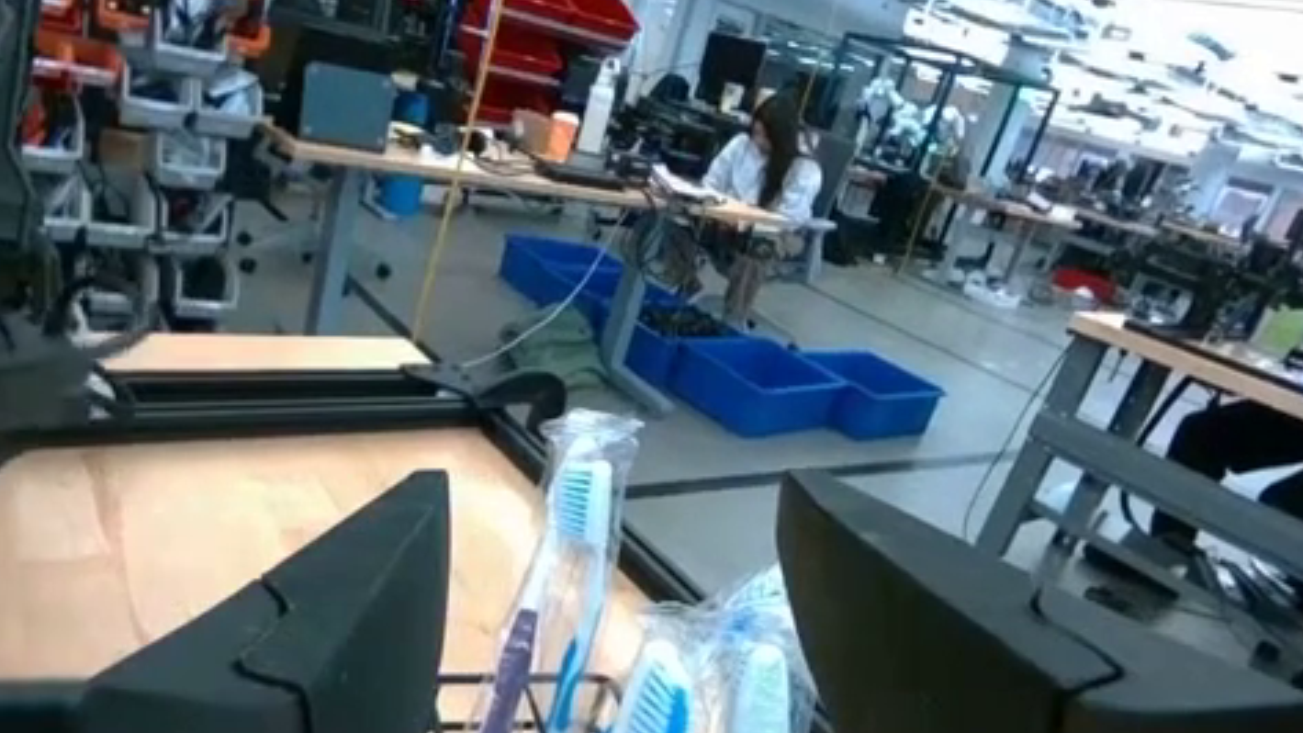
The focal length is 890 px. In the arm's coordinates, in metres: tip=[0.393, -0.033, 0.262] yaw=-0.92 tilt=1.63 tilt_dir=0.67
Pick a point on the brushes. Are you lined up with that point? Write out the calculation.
Brushes: at (579, 574)
Going straight down, the gripper lands: below the picture
Offset right in the picture ≈ 0.027 m
Offset up in the picture ≈ 0.157 m
Picture right, in the arm's axes = (cos(yaw), sin(yaw)) = (cos(-0.92), sin(-0.92)) = (0.606, -0.796)
Picture up, in the arm's axes = (-sin(yaw), cos(yaw)) = (0.796, 0.606)
Move = offset right × picture right + offset up × picture up = 0.027 × (0.606, -0.796) + 0.157 × (0.796, 0.606) = (0.141, 0.074) m
Target = tip + move = (0.393, -0.033) + (0.141, 0.074) = (0.534, 0.041) m
Distance to move = √(0.141² + 0.074²) = 0.159 m
Lined up (within 0.02 m)? 0.159 ≥ 0.02, so no
